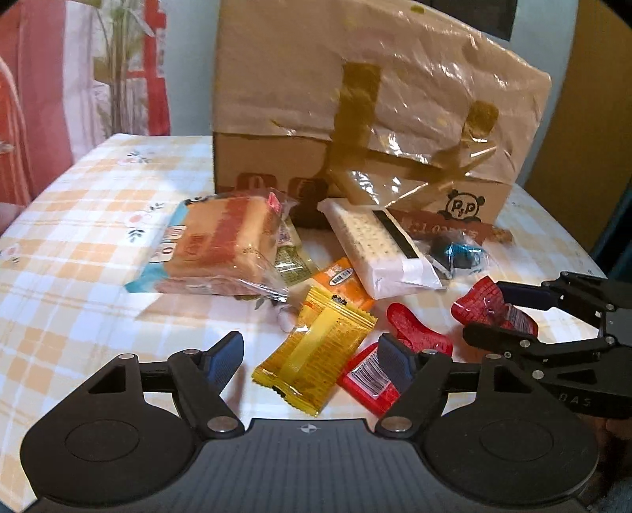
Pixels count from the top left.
> For my lab report, what is the width of the bread packet at (306,366), in m?
0.036 m
> Find the distance between the bread packet at (306,366) and the camera. Give it in m.
0.156 m
> What is the distance between the camera and the brown cardboard box at (382,89), in m?
0.187 m
> Q: distance between the red sachet at (484,305) and the bread packet at (306,366), in m?
0.131 m
